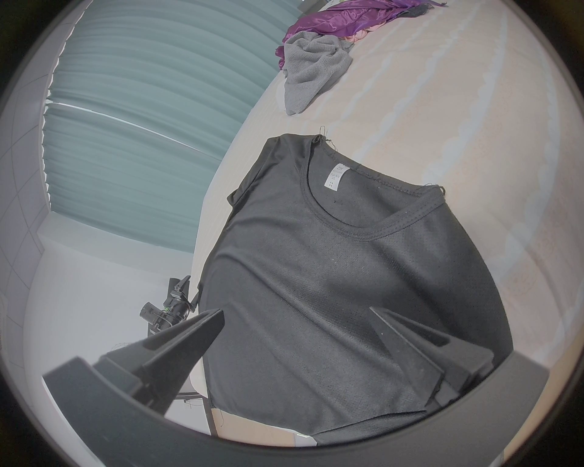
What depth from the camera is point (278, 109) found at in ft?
1.359

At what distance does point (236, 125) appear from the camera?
122.4cm

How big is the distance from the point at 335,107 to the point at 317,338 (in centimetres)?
30.6

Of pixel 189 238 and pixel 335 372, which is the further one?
pixel 189 238

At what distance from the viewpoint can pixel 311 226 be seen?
0.177 meters

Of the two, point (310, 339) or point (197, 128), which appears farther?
point (197, 128)

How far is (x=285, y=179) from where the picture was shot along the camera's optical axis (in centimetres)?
24.6

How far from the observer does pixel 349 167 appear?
0.154 m

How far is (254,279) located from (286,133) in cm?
30.2

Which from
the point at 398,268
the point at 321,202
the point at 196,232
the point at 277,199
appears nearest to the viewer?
the point at 398,268

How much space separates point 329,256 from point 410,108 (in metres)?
0.177

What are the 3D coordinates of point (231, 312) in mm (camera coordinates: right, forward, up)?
(-115, 271, -149)

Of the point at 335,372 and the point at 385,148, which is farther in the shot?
the point at 385,148

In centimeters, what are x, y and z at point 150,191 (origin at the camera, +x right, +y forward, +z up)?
(-161.8, 138.0, 48.5)

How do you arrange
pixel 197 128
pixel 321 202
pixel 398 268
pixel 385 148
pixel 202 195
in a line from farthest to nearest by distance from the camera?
pixel 202 195
pixel 197 128
pixel 321 202
pixel 385 148
pixel 398 268

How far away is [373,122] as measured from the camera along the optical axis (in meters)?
0.144

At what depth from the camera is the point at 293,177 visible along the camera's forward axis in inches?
9.05

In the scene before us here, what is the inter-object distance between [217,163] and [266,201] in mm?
1524

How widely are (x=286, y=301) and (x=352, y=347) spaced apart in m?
0.091

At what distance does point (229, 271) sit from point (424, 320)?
13.26 inches

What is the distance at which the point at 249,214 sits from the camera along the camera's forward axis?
31.6cm

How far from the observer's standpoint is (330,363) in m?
0.110

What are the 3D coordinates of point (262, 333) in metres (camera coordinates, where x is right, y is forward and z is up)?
(-0.040, 0.189, -0.134)
